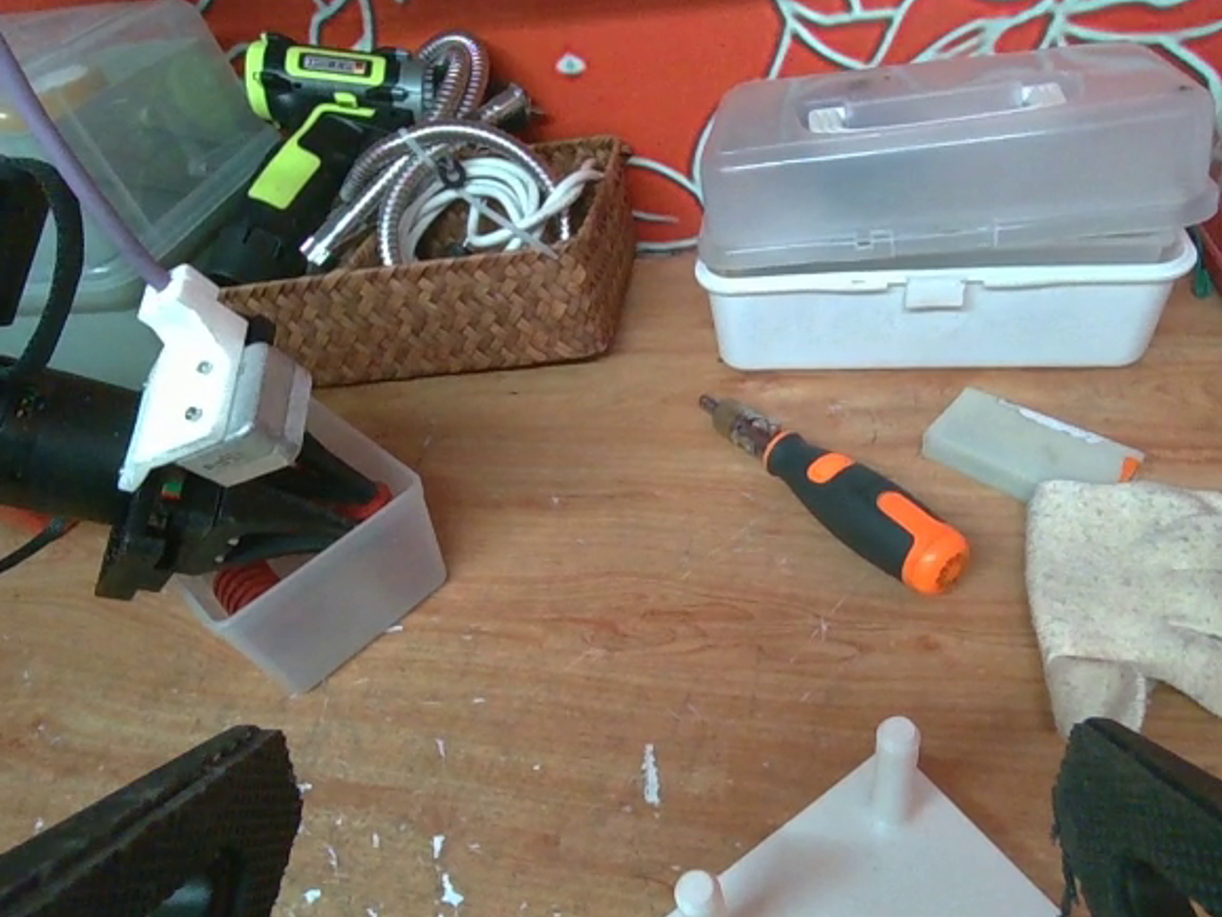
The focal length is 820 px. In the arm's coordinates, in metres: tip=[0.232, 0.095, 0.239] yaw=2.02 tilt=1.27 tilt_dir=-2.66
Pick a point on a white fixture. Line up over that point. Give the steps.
White fixture: at (864, 913)
Going straight down, the gripper lands: below the picture
Offset right in the picture ~ 0.038 m
Offset up in the picture ~ 0.052 m
Picture right, in the arm's axes = (cos(yaw), sin(yaw)) = (cos(2.02), sin(2.02)) = (-0.434, 0.901)
Picture up, in the arm's axes = (-sin(yaw), cos(yaw)) = (-0.901, -0.434)
Move = offset right * picture right + offset up * picture up = 0.038 * (-0.434, 0.901) + 0.052 * (-0.901, -0.434) = (-0.063, 0.012) m
Target = tip + move = (0.232, 0.095) + (-0.063, 0.012) = (0.169, 0.107) m
Length of the move = sqrt((-0.063)**2 + 0.012**2) = 0.064 m
Lined up before the move (within 0.02 m)? 0.064 >= 0.02, so no
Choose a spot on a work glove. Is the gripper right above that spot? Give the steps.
Work glove: at (1180, 589)
Going straight down, the gripper lands: below the picture
Offset right in the picture ~ 0.189 m
Offset up in the picture ~ 0.170 m
Picture right, in the arm's axes = (cos(yaw), sin(yaw)) = (cos(2.02), sin(2.02)) = (-0.434, 0.901)
Picture up, in the arm's axes = (-sin(yaw), cos(yaw)) = (-0.901, -0.434)
Move = offset right * picture right + offset up * picture up = 0.189 * (-0.434, 0.901) + 0.170 * (-0.901, -0.434) = (-0.235, 0.097) m
Target = tip + move = (0.232, 0.095) + (-0.235, 0.097) = (-0.003, 0.192) m
Length of the move = sqrt((-0.235)**2 + 0.097**2) = 0.254 m
Lined up (within 0.02 m)? 0.254 >= 0.02, so no
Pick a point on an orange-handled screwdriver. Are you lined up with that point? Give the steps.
Orange-handled screwdriver: at (854, 492)
Going straight down, the gripper lands: below the picture
Offset right in the picture ~ 0.062 m
Offset up in the picture ~ 0.231 m
Picture right, in the arm's axes = (cos(yaw), sin(yaw)) = (cos(2.02), sin(2.02)) = (-0.434, 0.901)
Picture up, in the arm's axes = (-sin(yaw), cos(yaw)) = (-0.901, -0.434)
Move = offset right * picture right + offset up * picture up = 0.062 * (-0.434, 0.901) + 0.231 * (-0.901, -0.434) = (-0.235, -0.044) m
Target = tip + move = (0.232, 0.095) + (-0.235, -0.044) = (-0.003, 0.051) m
Length of the move = sqrt((-0.235)**2 + (-0.044)**2) = 0.239 m
Lined up (within 0.02 m)? 0.239 >= 0.02, so no
